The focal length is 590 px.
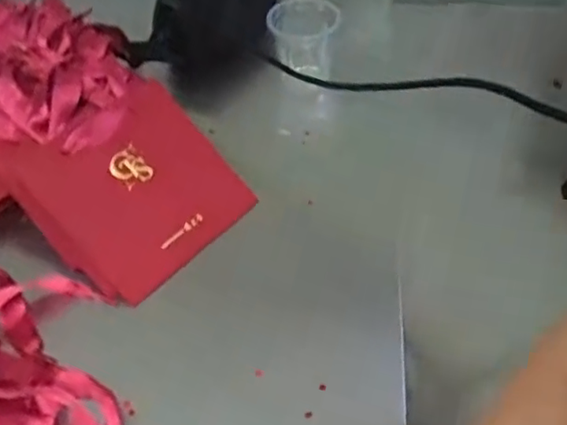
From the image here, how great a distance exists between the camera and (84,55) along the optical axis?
0.529m

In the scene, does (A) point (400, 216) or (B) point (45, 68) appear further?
(A) point (400, 216)

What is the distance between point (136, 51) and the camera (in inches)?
24.88

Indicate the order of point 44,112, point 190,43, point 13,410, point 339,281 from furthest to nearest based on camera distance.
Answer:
1. point 339,281
2. point 190,43
3. point 44,112
4. point 13,410

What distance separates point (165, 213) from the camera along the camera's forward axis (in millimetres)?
495

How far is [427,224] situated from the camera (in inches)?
25.56

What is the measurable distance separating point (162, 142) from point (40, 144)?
0.307 feet

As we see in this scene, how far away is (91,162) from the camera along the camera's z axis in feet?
1.575

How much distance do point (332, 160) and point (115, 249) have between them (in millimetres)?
257

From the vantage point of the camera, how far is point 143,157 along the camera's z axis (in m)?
0.496

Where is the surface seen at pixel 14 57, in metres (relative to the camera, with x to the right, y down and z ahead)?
(-0.228, -0.132, 0.519)

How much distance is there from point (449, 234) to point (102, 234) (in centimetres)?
37.2

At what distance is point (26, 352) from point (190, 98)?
1.179 feet

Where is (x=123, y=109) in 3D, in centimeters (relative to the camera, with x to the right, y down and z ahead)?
(-13.3, -8.6, 50.4)

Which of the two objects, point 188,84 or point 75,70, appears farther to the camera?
point 188,84

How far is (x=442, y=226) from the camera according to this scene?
645mm

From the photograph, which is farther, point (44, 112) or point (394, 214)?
point (394, 214)

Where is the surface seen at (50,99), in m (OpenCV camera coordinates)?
(-0.181, -0.088, 0.473)

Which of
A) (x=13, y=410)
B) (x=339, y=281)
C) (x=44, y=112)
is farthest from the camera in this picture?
(x=339, y=281)

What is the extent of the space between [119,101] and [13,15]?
16.3cm

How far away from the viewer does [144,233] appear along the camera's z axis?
1.575 feet

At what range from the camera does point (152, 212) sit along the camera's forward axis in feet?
1.615

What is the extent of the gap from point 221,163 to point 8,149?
6.65 inches
